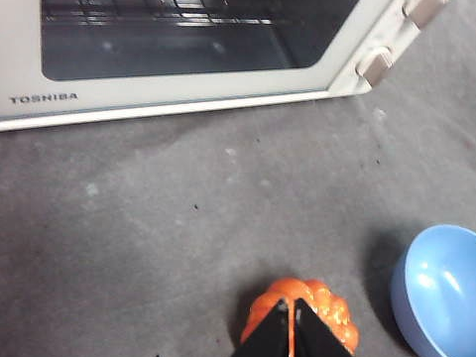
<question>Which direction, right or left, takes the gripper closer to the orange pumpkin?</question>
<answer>right</answer>
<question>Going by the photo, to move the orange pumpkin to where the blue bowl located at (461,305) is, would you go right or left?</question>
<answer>right</answer>
